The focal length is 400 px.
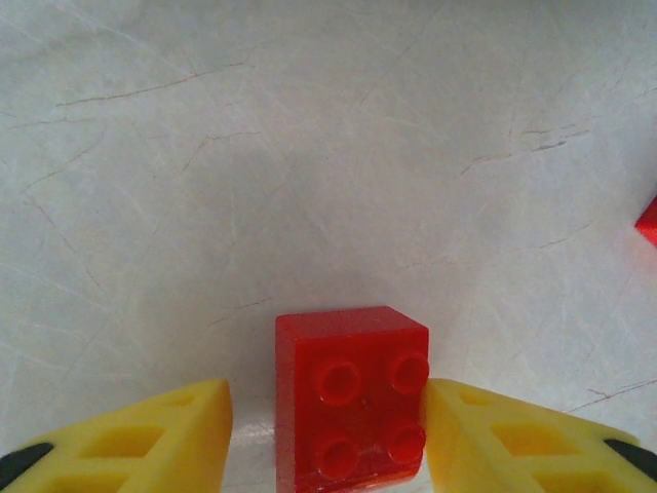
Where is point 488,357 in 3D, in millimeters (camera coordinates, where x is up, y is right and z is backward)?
(-32, 48, -116)

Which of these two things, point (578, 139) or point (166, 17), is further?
point (578, 139)

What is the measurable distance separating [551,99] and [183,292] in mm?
110

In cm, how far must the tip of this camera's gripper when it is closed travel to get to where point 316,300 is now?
2.5

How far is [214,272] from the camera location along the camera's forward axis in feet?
0.327

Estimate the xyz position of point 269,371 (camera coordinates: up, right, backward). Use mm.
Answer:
(-32, -14, -105)

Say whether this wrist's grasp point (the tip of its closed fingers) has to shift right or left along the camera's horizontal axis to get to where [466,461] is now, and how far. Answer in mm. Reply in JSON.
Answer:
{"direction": "right", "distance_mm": 23}

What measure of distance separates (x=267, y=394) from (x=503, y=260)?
7.4cm

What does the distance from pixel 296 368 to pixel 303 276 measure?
27 mm

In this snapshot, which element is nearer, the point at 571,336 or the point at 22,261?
the point at 22,261

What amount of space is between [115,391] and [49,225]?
4.3 centimetres

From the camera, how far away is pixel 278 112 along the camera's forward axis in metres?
0.098

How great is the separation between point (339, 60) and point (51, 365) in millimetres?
102

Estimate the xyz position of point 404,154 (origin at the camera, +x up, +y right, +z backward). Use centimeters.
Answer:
(2.4, 2.1, -10.4)

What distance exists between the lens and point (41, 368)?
9.6 cm

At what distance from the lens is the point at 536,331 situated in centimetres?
11.7

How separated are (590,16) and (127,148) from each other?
125mm

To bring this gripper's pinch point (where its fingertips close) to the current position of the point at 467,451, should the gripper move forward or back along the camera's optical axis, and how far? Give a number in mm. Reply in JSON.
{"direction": "back", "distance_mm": 27}

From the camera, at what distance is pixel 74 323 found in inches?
3.76

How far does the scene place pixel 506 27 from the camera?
105 mm

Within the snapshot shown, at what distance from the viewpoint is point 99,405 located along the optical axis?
3.89 inches

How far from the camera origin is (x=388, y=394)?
86 millimetres

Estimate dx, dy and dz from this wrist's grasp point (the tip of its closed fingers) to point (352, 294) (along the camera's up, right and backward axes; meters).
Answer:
(0.023, 0.007, -0.014)

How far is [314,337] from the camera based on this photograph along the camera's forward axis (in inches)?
3.29

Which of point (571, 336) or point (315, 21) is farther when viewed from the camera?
point (571, 336)
